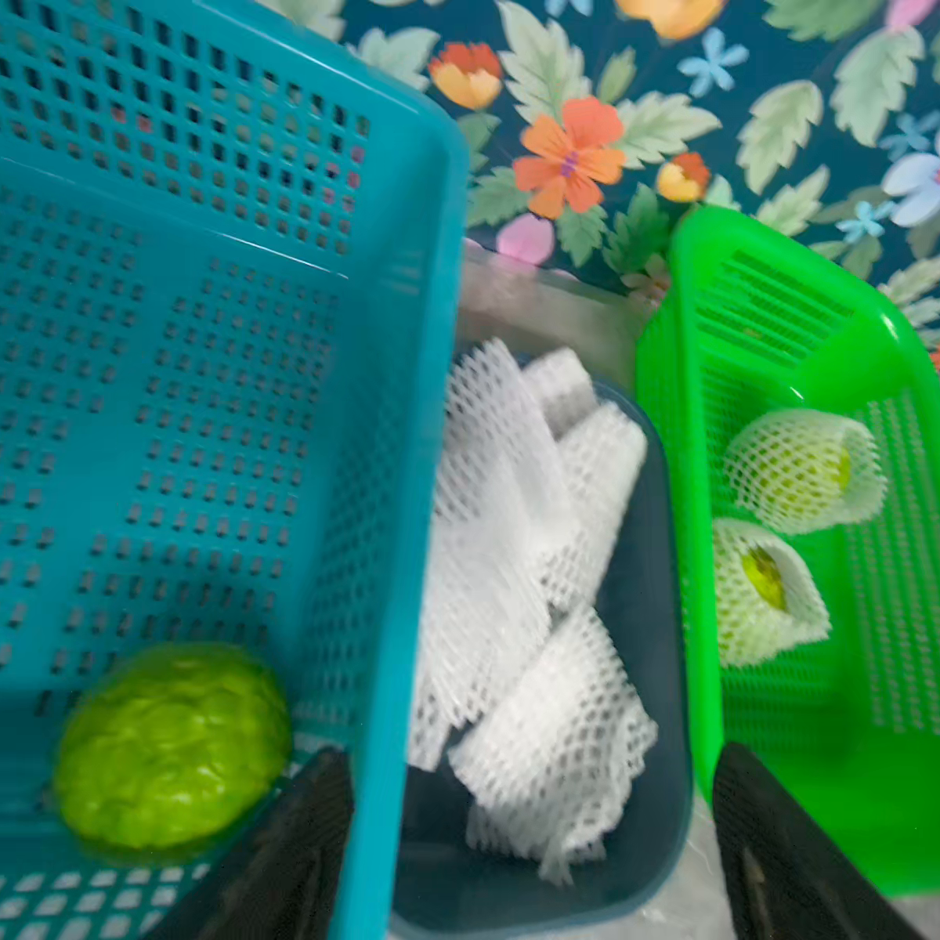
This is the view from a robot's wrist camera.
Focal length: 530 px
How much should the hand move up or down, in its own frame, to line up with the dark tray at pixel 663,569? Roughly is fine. 8 centimetres down
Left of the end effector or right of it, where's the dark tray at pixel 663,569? Right
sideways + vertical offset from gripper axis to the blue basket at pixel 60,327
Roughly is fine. 23 centimetres to the left, 3 centimetres up
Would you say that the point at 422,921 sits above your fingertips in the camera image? Nope
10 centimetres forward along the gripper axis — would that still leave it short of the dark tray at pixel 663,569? Yep
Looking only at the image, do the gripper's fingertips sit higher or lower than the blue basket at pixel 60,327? Lower
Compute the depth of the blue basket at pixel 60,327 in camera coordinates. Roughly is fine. 25 centimetres
